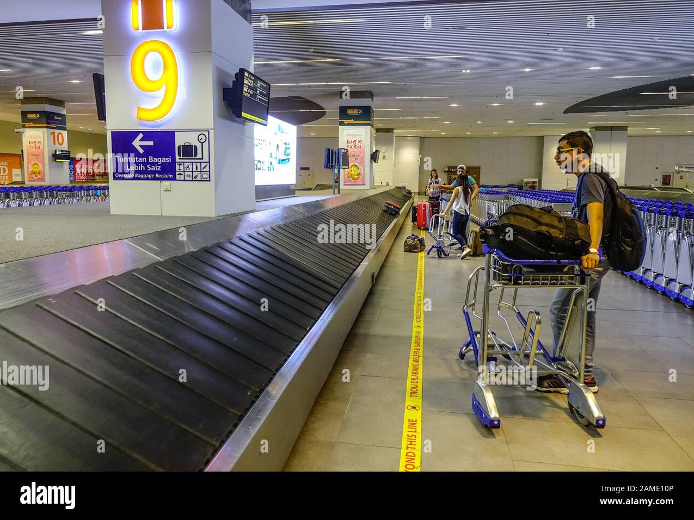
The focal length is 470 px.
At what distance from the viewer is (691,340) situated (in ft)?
15.7

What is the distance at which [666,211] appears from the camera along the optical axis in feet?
21.9

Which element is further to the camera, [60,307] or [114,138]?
[114,138]

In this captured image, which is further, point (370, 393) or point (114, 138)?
point (114, 138)

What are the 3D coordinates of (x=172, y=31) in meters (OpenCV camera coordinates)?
(-2.37, -3.11, 6.39)

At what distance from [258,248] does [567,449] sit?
3163 mm

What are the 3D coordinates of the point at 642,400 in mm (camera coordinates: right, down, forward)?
(2163, 1027, 3441)

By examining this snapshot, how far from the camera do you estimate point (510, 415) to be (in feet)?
10.5

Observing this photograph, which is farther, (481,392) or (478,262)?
(478,262)

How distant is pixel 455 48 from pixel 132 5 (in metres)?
8.41

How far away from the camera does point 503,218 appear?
3.14m

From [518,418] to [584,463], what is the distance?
57cm

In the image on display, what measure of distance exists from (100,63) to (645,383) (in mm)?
15941

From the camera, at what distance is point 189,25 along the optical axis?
20.7ft

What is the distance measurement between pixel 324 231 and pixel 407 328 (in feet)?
8.58

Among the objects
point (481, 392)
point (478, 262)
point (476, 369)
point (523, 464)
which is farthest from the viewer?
point (478, 262)

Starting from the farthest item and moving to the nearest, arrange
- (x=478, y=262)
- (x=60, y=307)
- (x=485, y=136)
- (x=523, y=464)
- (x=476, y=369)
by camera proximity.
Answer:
(x=485, y=136), (x=478, y=262), (x=476, y=369), (x=523, y=464), (x=60, y=307)

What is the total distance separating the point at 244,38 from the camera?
7550mm

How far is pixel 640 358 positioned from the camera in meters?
4.29

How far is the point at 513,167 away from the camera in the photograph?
3898 centimetres

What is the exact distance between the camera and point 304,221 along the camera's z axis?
7035mm

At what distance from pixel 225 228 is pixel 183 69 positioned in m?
2.93

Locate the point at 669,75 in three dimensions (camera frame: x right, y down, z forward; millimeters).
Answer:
(10475, -5996, 15232)
